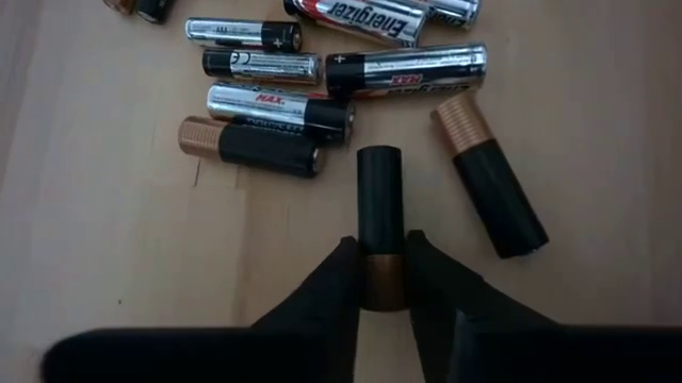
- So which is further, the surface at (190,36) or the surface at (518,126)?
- The surface at (190,36) is more distant.
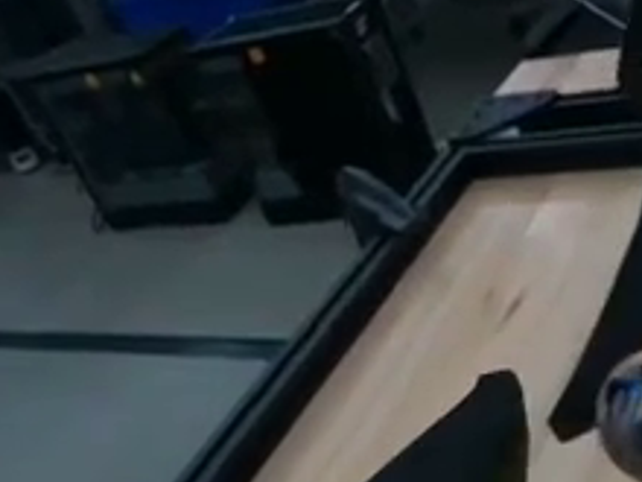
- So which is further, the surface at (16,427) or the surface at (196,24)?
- The surface at (196,24) is more distant.
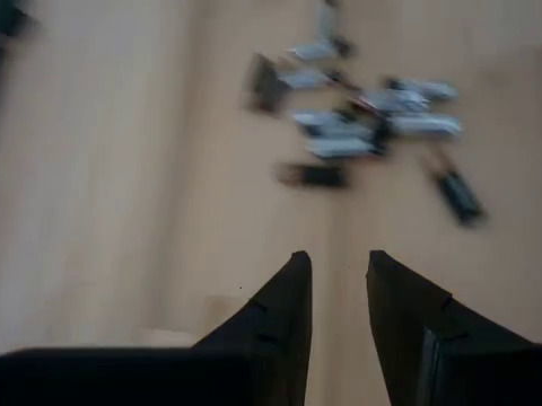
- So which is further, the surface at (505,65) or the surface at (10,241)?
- The surface at (10,241) is more distant.
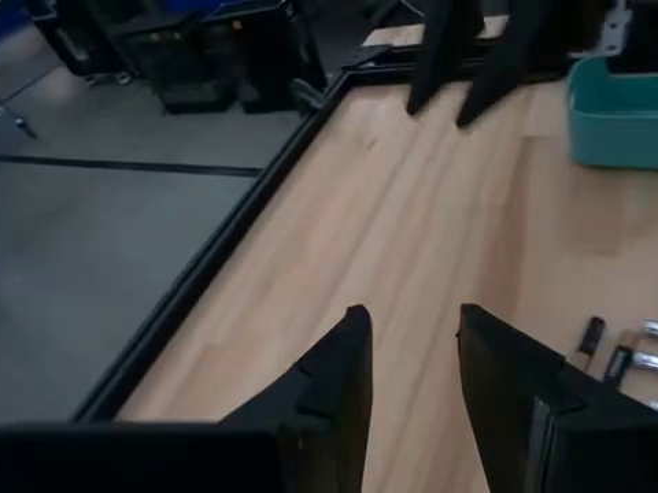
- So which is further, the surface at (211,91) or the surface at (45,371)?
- The surface at (211,91) is more distant.
